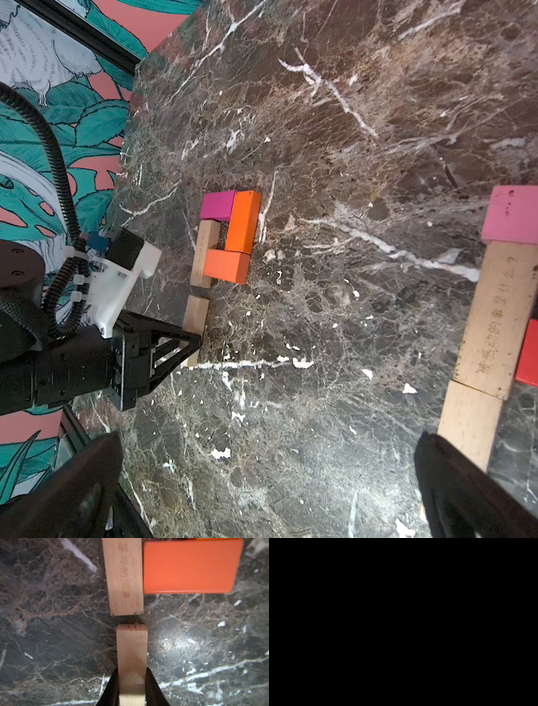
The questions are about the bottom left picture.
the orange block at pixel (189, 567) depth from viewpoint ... 6.1cm.
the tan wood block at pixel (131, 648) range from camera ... 7.6cm.
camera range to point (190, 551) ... 5.9cm.
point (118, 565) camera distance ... 6.2cm.
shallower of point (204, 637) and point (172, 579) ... Point (172, 579).
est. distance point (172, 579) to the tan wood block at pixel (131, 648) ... 5.6cm.
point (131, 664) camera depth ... 8.0cm.
